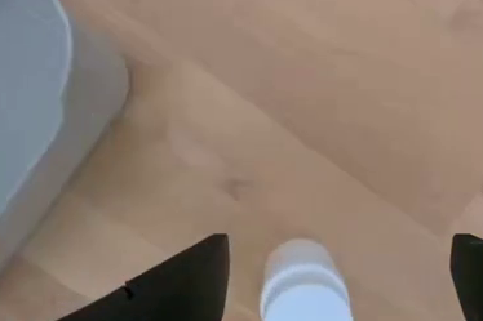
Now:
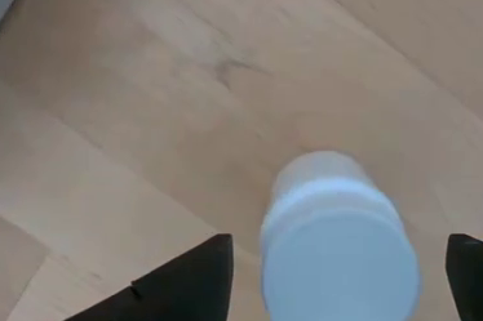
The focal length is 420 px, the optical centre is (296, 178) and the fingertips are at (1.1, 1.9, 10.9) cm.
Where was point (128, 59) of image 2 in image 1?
[168, 181]
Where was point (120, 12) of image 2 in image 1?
[164, 151]
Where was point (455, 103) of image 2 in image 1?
[386, 202]
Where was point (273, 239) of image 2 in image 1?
[273, 302]
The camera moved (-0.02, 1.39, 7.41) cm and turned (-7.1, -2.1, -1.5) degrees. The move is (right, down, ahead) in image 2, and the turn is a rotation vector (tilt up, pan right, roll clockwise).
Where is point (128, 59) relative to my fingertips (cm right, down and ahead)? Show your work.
In image 1: (168, 181)
Lens distortion: small
With the camera's turn undone = (168, 181) rotated by (7.1, 2.1, 1.5) degrees = (184, 126)
Parallax in y = 126 − 59 = 67 px
Pixels from centre = 126 − 178 = -52 px
Depth = (focal length × move down − pixels from centre × move ahead) ÷ parallax = (420 × 1.39 − (-52) × 7.41) ÷ 67 = (583.8 − (-385.32)) ÷ 67 = 969.12 ÷ 67 = 14.5 cm
Right of the camera = (x − centre x) × depth ÷ focal length = (128 − 296) × 14.5 ÷ 420 = -5.8 cm
Down from the camera = (y − centre y) × depth ÷ focal length = (59 − 178) × 14.5 ÷ 420 = -4.1 cm
From the fingertips = (right, down, depth) − fingertips = (-5.8, -4.1, 14.5) − (1.1, 1.9, 10.9) = (-6.9, -6.0, 3.6) cm
Is that point where the fingertips would close? no
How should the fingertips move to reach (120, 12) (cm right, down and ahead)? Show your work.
In image 1: (164, 151)
Lens distortion: small
With the camera's turn undone = (164, 151) rotated by (7.1, 2.1, 1.5) degrees = (180, 95)
Parallax in y = 95 − 12 = 83 px
Pixels from centre = 95 − 178 = -83 px
Depth = (focal length × move down − pixels from centre × move ahead) ÷ parallax = (420 × 1.39 − (-83) × 7.41) ÷ 83 = (583.8 − (-615.03)) ÷ 83 = 1198.83 ÷ 83 = 14.4 cm
Right of the camera = (x − centre x) × depth ÷ focal length = (120 − 296) × 14.4 ÷ 420 = -6.0 cm
Down from the camera = (y − centre y) × depth ÷ focal length = (12 − 178) × 14.4 ÷ 420 = -5.7 cm
From the fingertips = (right, down, depth) − fingertips = (-6.0, -5.7, 14.4) − (1.1, 1.9, 10.9) = (-7.1, -7.6, 3.5) cm
Is that point where the fingertips would close? no
